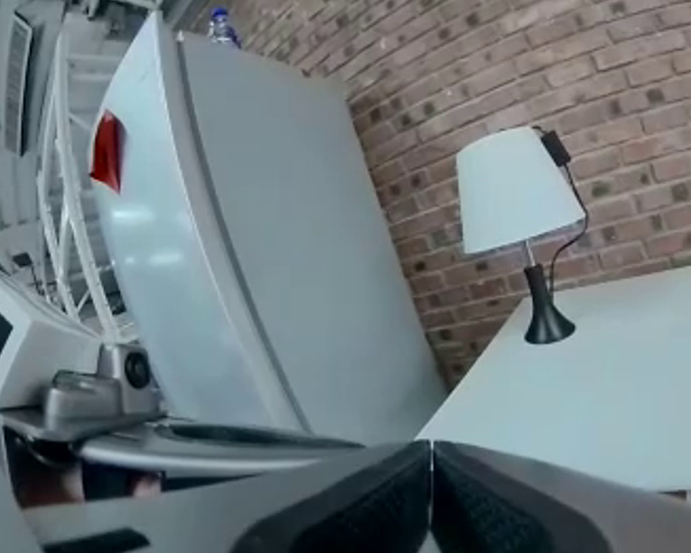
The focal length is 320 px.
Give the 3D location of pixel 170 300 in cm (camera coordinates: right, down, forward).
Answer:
(-34.2, 4.5, 61.4)

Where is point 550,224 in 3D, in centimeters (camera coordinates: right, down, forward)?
(29.1, -7.8, 39.3)

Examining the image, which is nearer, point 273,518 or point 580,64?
point 273,518

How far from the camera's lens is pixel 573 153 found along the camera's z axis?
2.027 ft

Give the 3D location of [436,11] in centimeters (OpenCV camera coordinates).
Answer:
(21.2, -76.0, 73.2)

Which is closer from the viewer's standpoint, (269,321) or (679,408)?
(679,408)

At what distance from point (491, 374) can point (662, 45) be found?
0.87m

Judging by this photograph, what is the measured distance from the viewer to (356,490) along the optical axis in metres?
0.07

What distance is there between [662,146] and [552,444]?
2.422 feet

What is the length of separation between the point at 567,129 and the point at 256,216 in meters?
0.73

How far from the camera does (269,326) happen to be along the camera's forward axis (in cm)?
55.9

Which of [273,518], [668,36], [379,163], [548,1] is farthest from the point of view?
[379,163]

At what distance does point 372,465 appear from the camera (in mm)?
90

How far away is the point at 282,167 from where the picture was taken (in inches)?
26.26

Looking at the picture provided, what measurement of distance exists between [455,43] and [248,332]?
2.871 feet

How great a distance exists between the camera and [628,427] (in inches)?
8.91

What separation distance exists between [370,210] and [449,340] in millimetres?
480

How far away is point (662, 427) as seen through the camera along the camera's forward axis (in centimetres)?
19.8

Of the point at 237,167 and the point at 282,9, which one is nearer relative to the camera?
the point at 237,167

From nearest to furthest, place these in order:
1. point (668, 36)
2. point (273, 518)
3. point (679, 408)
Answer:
point (273, 518) → point (679, 408) → point (668, 36)

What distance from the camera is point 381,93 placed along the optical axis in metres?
0.91

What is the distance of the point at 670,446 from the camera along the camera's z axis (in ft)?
0.57

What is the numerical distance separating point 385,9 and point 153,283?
978 millimetres
